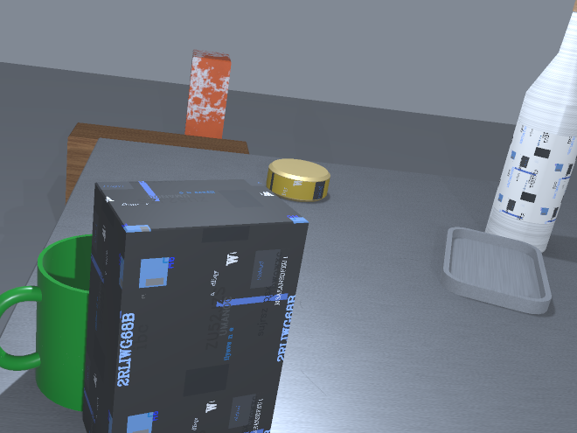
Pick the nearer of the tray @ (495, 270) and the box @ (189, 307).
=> the box
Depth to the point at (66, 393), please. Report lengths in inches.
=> 16.9 inches
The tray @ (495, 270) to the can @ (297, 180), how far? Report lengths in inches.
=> 10.5 inches
